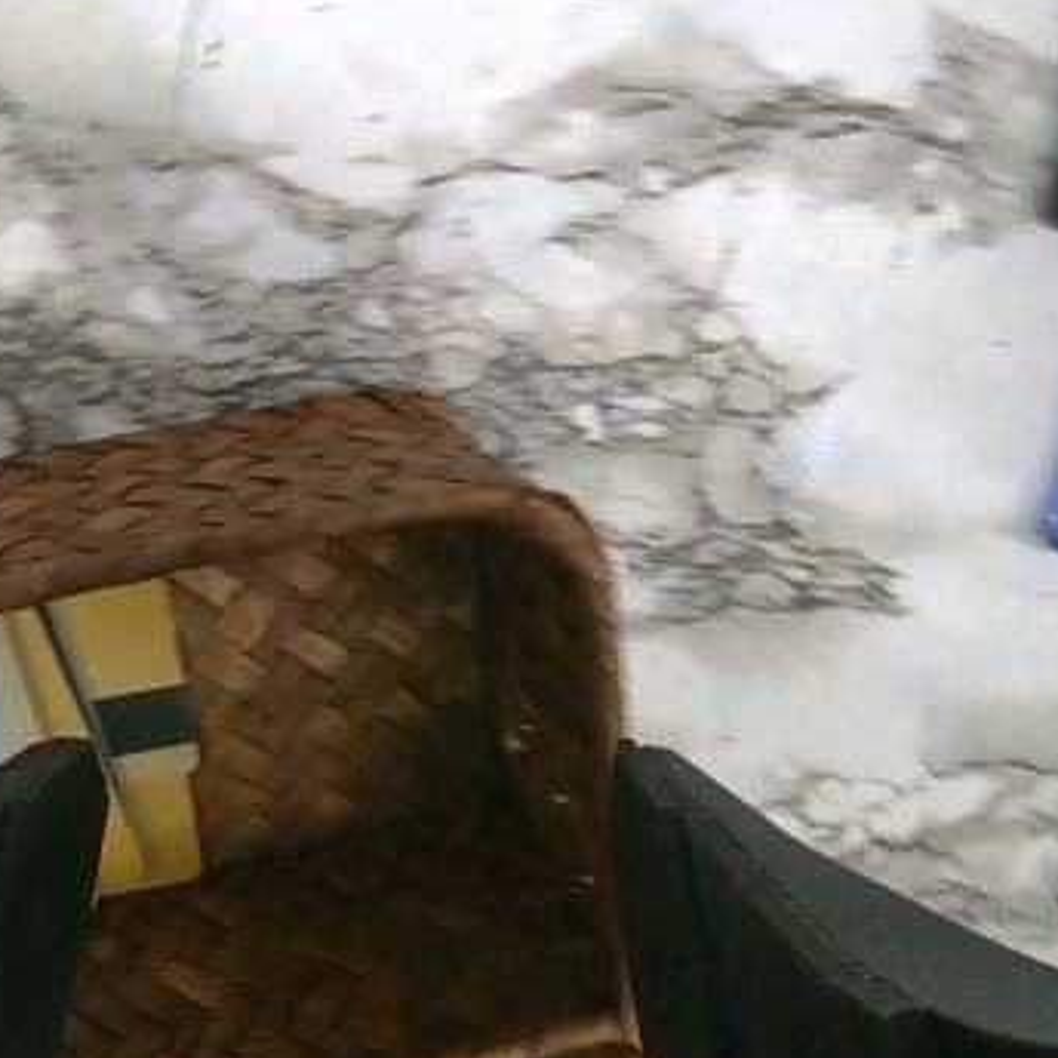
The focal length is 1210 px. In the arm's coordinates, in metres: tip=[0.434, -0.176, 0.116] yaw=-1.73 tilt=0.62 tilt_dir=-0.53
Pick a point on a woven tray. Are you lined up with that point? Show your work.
Woven tray: at (379, 998)
Where the gripper would land if it went straight down: (251, 584)
Gap right in the image ≈ 0.013 m
Gap up in the image ≈ -0.060 m
Image right, in the arm's axes = (cos(yaw), sin(yaw)) = (cos(-1.73), sin(-1.73)) = (-0.159, -0.987)
Image up, in the arm's axes = (-sin(yaw), cos(yaw)) = (0.987, -0.159)
Move = gap right × image right + gap up × image up = 0.013 × (-0.159, -0.987) + (-0.060) × (0.987, -0.159) = (-0.061, -0.003) m
Target = tip + move = (0.434, -0.176) + (-0.061, -0.003) = (0.373, -0.179) m
Length of the move = √((-0.061)² + (-0.003)²) = 0.061 m
Lined up (within 0.02 m)? 0.061 ≥ 0.02, so no
